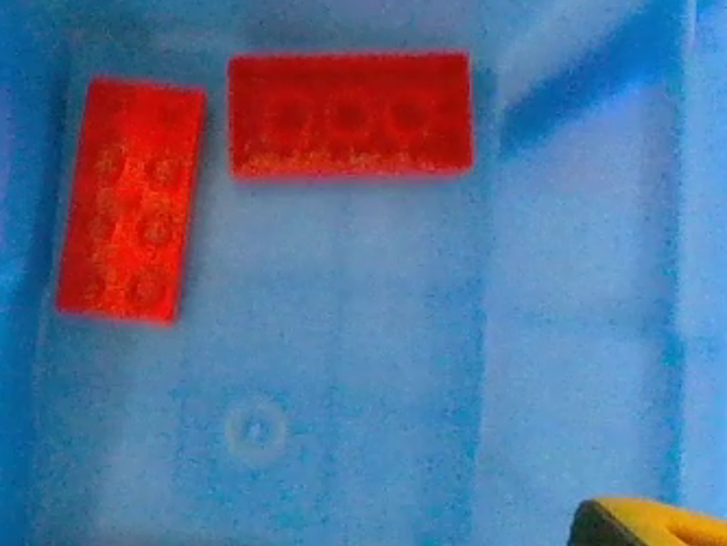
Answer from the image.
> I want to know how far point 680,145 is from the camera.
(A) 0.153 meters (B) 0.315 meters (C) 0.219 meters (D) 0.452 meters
A
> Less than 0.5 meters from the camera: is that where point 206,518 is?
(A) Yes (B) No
A
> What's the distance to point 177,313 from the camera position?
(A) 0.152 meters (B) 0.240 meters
B
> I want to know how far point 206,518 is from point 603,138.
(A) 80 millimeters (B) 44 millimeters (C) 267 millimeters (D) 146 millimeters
D
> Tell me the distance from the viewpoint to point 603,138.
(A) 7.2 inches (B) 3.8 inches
A
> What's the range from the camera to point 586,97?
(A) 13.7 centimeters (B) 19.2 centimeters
B
